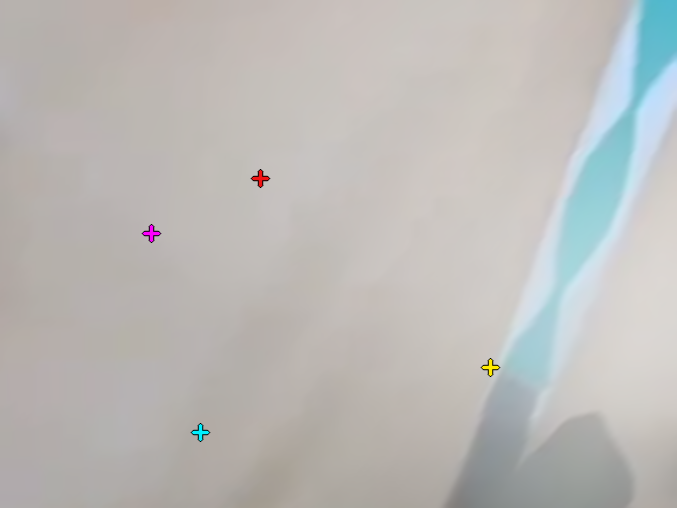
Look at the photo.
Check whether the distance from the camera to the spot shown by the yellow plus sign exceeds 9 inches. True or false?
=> False.
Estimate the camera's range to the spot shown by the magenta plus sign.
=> ~4.3 inches.
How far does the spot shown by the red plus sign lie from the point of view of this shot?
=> ~4.3 inches.
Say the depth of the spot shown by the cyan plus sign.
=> ~4.1 inches.
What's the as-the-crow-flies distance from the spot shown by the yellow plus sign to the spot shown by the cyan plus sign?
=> ~1.3 inches.
